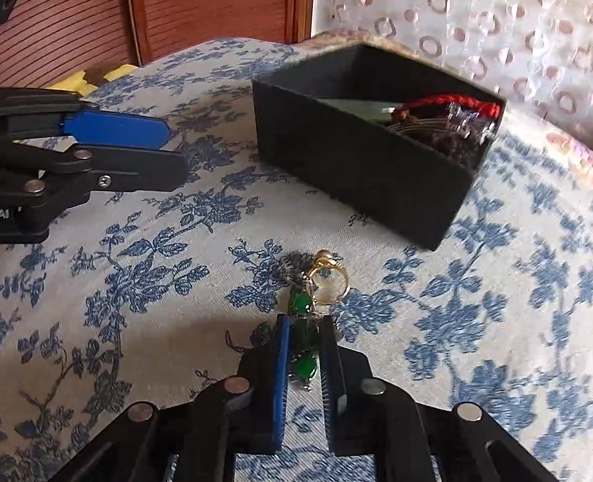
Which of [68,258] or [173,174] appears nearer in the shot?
[173,174]

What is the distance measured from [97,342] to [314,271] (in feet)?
0.365

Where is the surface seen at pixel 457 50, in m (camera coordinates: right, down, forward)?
(0.999, -1.207, 1.500)

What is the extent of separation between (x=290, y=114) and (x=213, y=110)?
0.395ft

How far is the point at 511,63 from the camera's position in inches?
51.84

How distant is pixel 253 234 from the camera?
0.537 feet

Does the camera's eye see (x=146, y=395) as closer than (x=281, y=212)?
Yes

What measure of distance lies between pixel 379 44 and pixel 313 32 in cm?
118.6

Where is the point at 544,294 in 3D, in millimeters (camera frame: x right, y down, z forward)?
(147, 31, 140)

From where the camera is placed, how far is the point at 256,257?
154 millimetres

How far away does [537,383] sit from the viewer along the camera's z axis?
10.9cm

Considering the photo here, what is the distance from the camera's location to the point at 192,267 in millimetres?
150

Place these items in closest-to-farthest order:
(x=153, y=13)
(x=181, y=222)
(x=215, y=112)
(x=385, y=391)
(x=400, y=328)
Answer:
(x=385, y=391), (x=400, y=328), (x=181, y=222), (x=215, y=112), (x=153, y=13)

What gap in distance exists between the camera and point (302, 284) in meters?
0.145

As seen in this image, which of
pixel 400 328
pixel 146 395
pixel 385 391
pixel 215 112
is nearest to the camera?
pixel 385 391

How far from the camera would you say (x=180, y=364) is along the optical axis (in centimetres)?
11.9

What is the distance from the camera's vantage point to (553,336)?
124 millimetres

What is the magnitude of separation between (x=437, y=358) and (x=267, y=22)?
1321 millimetres

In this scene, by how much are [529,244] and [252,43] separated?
1.346ft

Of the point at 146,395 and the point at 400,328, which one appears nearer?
the point at 146,395

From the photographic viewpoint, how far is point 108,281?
0.467 ft

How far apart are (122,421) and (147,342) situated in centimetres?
6.9

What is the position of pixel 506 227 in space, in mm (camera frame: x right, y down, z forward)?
(137, -10, 171)
